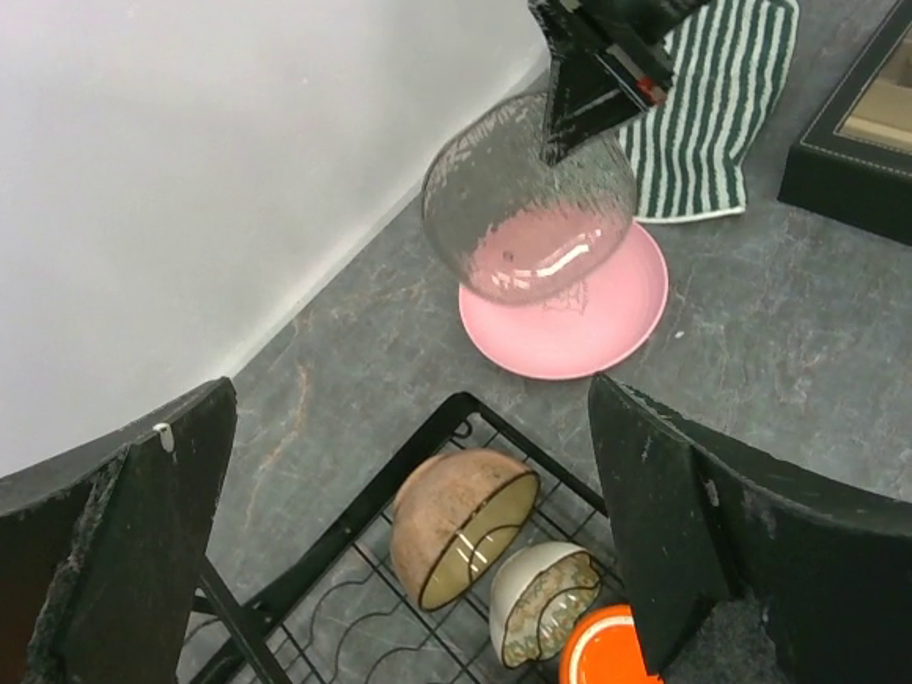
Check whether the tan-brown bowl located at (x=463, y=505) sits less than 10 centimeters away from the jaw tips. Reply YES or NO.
NO
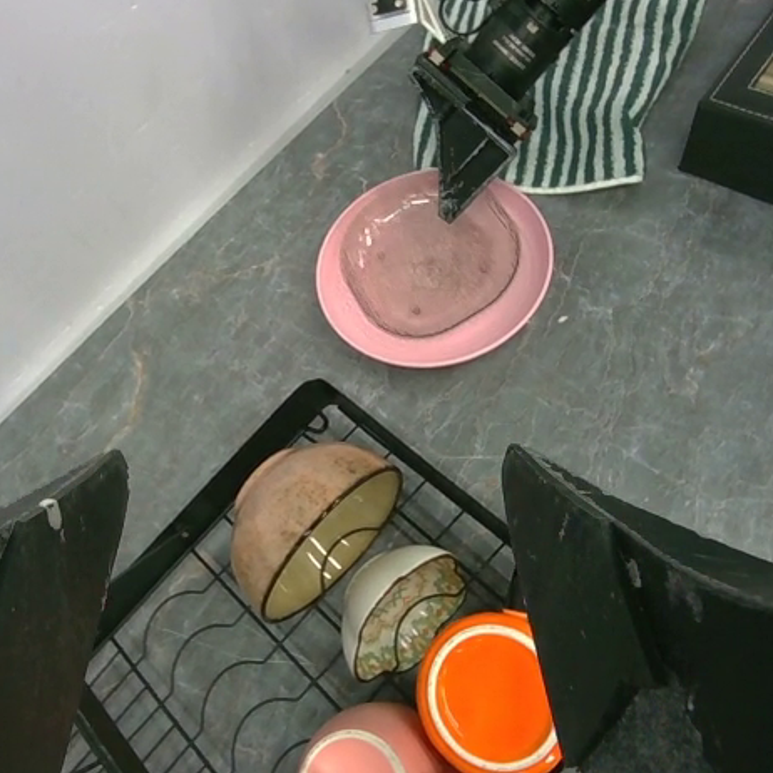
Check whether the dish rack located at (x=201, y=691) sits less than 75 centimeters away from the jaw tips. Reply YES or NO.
YES
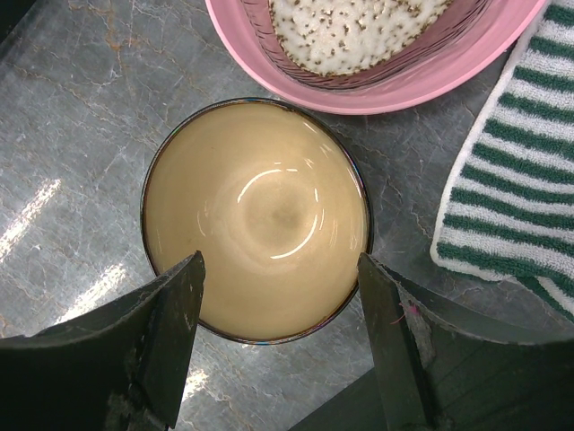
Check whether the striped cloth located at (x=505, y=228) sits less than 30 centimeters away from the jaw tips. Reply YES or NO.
YES
